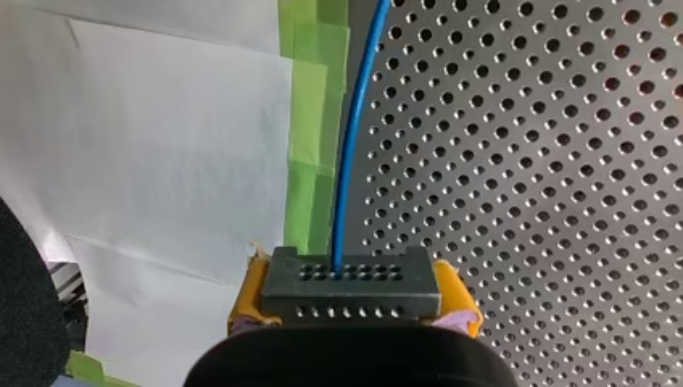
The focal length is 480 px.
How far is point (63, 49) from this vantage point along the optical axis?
0.416 meters

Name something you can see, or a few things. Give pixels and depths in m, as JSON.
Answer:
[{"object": "tabletop", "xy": [564, 176], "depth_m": 0.344}]

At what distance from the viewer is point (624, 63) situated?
0.302 meters

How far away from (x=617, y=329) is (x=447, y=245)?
0.494 feet

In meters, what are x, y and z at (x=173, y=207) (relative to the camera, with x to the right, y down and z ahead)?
(-0.166, 0.000, 0.472)

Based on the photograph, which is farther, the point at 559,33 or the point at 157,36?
the point at 157,36

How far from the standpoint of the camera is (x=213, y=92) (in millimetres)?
391

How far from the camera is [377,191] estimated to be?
390 millimetres

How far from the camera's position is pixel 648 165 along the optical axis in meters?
0.325

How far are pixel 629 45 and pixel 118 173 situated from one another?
0.436 meters

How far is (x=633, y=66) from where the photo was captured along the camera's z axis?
0.995ft

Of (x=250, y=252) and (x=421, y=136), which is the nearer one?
(x=421, y=136)

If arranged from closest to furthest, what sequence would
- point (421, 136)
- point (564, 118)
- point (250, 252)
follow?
point (564, 118) → point (421, 136) → point (250, 252)

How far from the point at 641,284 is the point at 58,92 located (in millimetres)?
516

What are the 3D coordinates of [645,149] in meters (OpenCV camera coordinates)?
(0.199, -0.038, 0.321)

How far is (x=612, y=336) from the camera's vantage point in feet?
1.293

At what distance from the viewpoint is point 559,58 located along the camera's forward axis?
310 millimetres

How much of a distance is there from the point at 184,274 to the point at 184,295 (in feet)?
0.093
